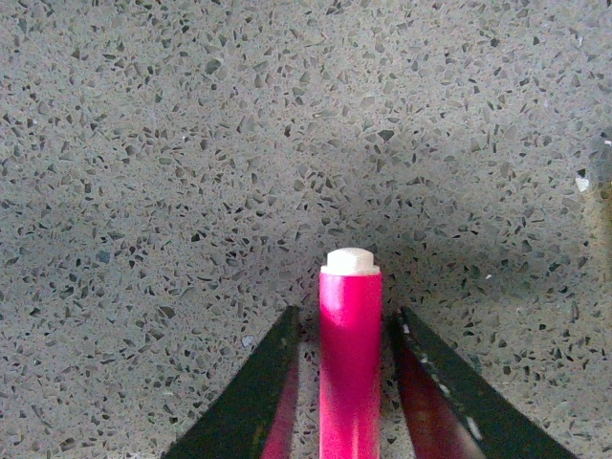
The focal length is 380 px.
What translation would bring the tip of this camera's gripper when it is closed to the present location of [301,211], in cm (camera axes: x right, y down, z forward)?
(-0.9, -2.8, 0.2)

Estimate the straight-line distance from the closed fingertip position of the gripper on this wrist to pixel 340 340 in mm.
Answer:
12

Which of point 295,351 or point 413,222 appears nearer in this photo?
point 295,351

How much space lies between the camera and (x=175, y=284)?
0.343 ft

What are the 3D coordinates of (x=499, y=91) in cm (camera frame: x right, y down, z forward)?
(5.0, -3.7, 9.9)

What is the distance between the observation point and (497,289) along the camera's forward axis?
9.9 cm

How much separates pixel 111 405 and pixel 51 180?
0.07 meters

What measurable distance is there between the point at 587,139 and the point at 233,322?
0.10 meters

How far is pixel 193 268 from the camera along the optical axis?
0.10 meters

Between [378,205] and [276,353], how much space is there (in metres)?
0.05

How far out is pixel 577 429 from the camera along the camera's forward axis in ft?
0.32

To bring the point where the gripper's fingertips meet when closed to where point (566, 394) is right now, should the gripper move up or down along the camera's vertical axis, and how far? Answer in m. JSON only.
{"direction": "down", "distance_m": 0.019}

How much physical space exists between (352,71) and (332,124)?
1.5 centimetres

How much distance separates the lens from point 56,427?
10.7cm

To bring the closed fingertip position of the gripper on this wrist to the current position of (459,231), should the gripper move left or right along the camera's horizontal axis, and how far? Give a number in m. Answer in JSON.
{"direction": "right", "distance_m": 0.032}

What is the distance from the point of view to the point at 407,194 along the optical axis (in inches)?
3.94

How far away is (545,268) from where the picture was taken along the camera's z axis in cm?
9.8

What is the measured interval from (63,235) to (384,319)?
3.63 inches

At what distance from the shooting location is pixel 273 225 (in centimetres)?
10.3

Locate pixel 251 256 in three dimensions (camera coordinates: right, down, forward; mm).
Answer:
(-15, 6, 103)

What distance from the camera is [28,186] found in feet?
0.35

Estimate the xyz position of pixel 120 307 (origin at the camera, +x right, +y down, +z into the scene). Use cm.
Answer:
(-5.2, 2.0, 10.5)

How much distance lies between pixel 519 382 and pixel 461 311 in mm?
24
